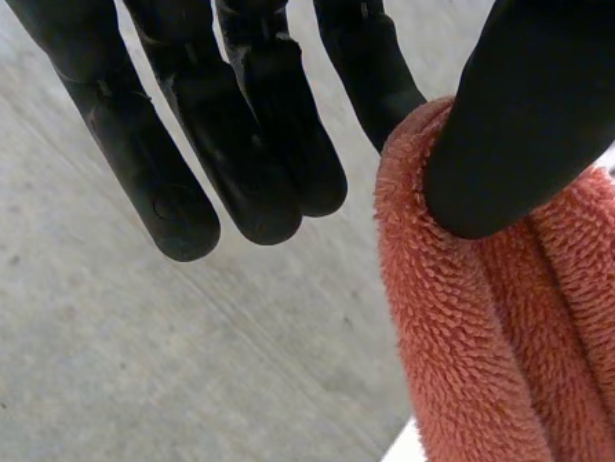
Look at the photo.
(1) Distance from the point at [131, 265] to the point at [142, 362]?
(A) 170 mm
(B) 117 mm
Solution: (B)
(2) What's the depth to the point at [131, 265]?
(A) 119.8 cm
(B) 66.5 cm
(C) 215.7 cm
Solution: (B)
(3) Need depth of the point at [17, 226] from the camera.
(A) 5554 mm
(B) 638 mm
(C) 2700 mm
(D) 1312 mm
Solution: (B)
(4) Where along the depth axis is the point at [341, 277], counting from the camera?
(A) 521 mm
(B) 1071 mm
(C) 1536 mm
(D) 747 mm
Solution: (D)
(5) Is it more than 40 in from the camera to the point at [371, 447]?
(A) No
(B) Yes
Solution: (A)
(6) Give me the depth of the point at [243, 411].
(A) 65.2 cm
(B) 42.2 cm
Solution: (A)
